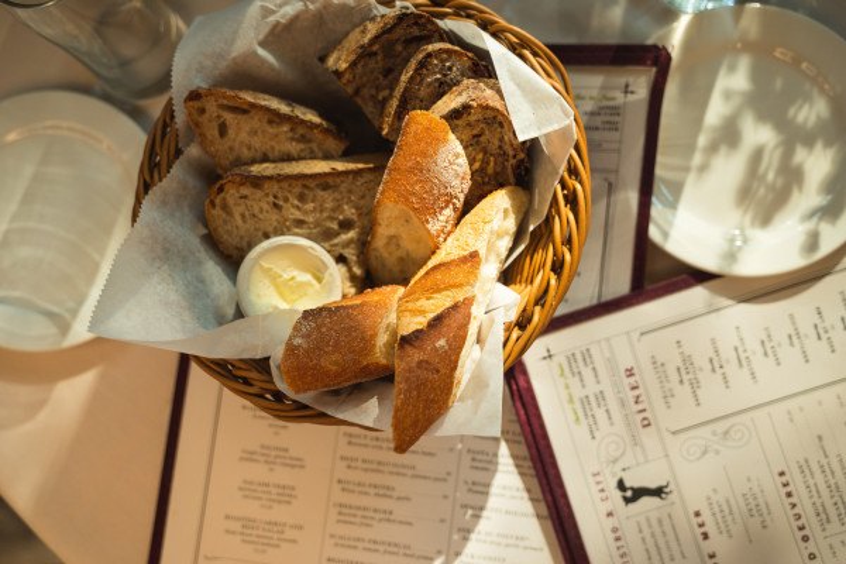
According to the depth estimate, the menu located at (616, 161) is 77.0 cm from the camera.
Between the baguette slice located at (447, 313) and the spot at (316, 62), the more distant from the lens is the spot at (316, 62).
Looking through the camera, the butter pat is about 70.4 cm away.
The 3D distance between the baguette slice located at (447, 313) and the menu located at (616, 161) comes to 20.3 cm.
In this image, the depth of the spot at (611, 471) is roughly 76.5 cm.
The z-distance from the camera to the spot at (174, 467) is 78.9 cm.
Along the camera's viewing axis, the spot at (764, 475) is 75.7 cm out.
